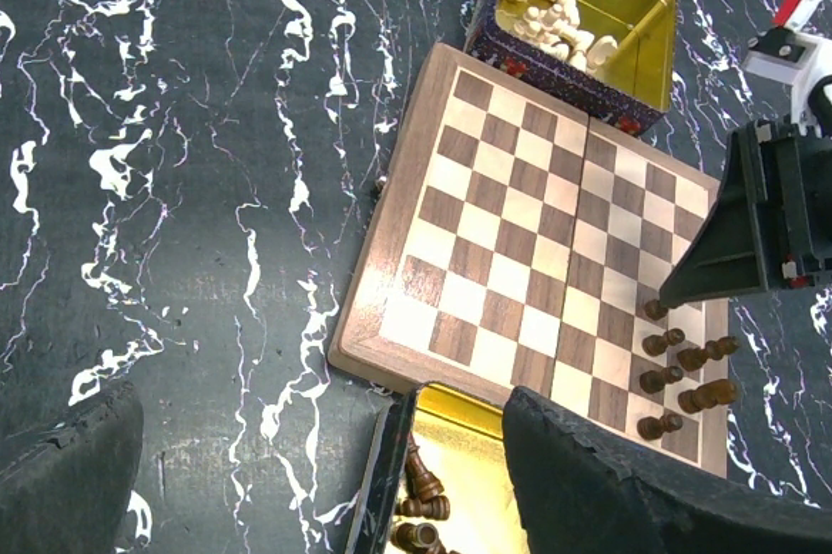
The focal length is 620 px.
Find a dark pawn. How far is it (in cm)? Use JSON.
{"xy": [654, 426], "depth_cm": 40.5}
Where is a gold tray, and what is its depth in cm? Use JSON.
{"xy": [456, 422], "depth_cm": 39.2}
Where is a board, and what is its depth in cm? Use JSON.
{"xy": [536, 220], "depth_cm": 45.2}
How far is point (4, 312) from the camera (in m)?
0.35
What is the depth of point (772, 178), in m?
0.35
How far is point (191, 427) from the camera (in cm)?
35.2
